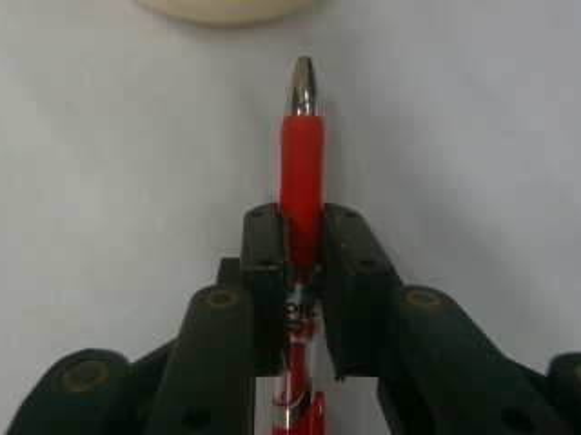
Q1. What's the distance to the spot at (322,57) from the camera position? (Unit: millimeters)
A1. It's 128mm away.

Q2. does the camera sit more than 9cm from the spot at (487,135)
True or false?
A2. True

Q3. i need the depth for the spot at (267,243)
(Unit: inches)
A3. I'd estimate 3.3in.

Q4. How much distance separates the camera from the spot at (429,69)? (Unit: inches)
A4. Looks like 5.2in.

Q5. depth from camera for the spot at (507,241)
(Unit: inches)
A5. Approximately 5.3in.

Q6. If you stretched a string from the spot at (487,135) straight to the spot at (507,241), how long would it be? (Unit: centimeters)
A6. About 3.6cm.

